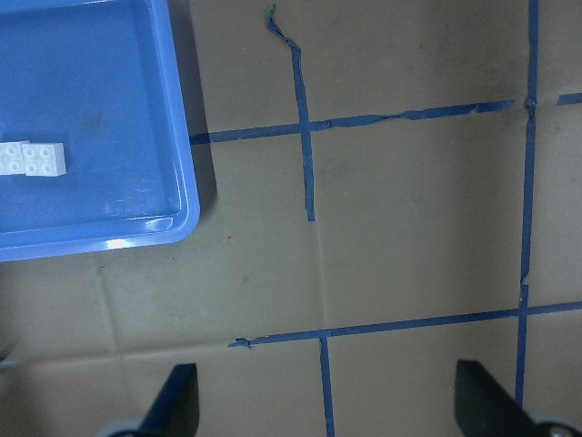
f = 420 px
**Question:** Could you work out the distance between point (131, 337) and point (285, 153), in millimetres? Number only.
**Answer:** 283

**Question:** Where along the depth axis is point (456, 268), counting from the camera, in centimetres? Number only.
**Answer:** 48.5

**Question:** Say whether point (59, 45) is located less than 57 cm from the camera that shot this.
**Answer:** Yep

